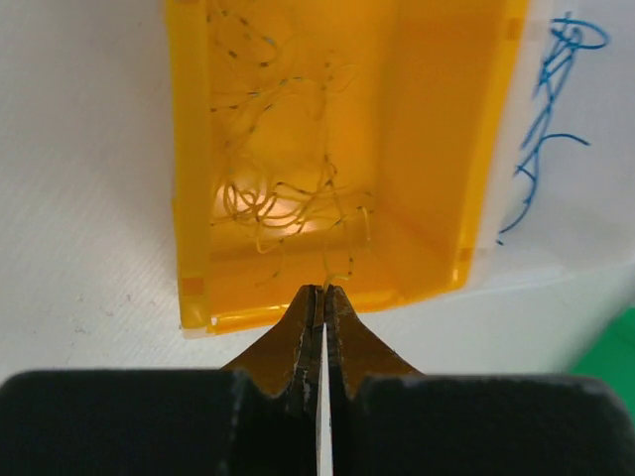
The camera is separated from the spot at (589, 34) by twenty-five centimetres.
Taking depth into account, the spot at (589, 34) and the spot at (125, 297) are thirty centimetres apart.
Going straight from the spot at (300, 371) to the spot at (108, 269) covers seventeen centimetres.
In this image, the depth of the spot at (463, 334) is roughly thirty-two centimetres.
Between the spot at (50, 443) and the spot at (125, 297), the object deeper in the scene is the spot at (125, 297).
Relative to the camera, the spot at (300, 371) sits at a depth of eight centimetres.
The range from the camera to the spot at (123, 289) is twenty-two centimetres.
